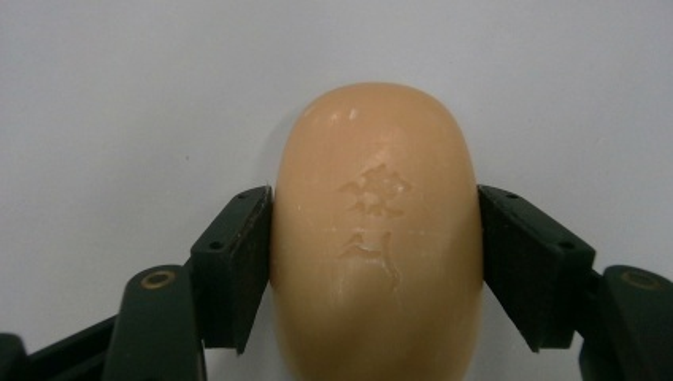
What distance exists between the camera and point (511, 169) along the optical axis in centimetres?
11.4

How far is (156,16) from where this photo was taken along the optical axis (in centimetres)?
13.4

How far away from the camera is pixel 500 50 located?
12.4 centimetres

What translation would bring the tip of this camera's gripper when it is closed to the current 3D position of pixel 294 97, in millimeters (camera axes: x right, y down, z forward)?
(-25, -41, 10)

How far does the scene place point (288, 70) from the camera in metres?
0.126

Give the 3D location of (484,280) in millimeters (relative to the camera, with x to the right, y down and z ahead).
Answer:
(38, 23, 89)

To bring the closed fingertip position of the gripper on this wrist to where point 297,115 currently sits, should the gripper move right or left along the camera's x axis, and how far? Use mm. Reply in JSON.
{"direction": "left", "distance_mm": 23}

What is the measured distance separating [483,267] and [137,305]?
3.02 inches

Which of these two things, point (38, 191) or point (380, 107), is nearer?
point (380, 107)

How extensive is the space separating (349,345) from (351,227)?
0.025 metres

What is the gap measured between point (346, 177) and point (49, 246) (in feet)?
0.351

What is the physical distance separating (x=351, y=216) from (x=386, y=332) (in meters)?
0.026

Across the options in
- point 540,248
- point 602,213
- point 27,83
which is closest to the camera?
point 540,248

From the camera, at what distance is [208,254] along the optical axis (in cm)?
6.7

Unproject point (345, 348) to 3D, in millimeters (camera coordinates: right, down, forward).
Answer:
(2, 34, 74)

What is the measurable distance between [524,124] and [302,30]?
0.285 ft

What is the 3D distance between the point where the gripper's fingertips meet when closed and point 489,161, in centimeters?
4.5

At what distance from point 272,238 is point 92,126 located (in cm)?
8.9

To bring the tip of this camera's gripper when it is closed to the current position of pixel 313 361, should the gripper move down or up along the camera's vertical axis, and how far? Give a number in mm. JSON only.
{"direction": "down", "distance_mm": 30}

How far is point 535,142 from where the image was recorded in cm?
11.6

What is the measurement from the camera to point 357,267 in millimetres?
75

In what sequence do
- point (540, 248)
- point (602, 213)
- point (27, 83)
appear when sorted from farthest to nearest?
point (27, 83) > point (602, 213) > point (540, 248)

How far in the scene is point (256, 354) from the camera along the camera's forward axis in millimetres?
96

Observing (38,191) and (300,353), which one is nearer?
(300,353)

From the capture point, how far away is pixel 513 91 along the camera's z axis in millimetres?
120

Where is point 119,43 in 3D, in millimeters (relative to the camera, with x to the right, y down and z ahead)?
(-84, -57, 132)

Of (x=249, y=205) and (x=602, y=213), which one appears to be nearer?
(x=249, y=205)
